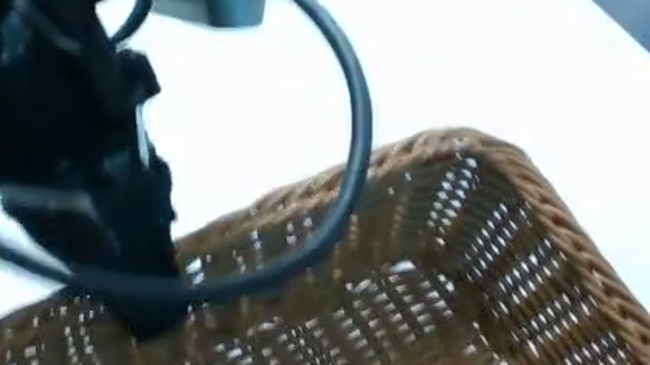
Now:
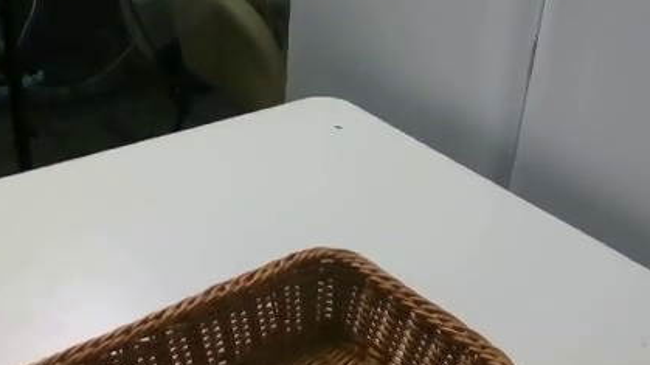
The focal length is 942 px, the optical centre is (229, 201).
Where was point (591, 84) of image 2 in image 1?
out of view
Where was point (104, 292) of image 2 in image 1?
hidden
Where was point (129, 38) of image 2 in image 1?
out of view
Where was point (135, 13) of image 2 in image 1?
out of view
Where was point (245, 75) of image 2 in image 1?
out of view
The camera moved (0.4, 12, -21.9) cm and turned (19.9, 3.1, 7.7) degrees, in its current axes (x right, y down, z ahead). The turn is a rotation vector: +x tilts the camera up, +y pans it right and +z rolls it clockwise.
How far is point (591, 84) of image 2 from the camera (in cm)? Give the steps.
Match in image 1: out of view, so can't triangulate
Estimated depth ≈ 89.8 cm
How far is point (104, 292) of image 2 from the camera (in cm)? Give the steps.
Match in image 1: hidden, so can't triangulate
Estimated depth ≈ 77.2 cm
